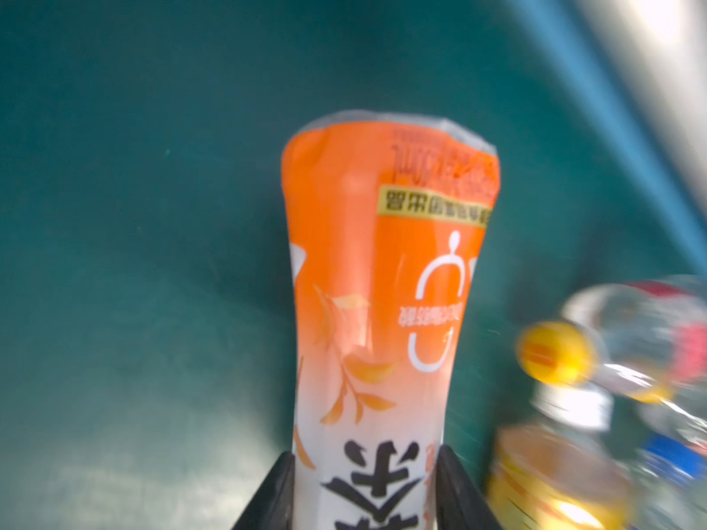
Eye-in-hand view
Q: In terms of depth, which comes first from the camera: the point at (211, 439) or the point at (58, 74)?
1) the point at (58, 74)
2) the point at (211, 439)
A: 1)
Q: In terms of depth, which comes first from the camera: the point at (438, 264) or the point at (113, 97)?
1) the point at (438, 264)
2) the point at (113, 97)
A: 1)
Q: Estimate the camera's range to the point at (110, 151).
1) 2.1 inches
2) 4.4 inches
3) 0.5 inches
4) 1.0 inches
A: 2)
